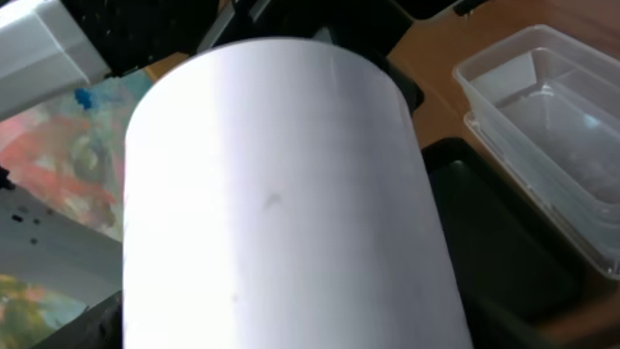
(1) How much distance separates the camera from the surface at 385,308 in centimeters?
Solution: 6.7 centimeters.
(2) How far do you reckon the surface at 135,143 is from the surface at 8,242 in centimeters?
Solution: 32.6 centimeters.
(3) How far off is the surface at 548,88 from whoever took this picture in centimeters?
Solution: 61.7 centimeters.
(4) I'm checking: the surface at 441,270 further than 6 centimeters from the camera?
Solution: Yep.
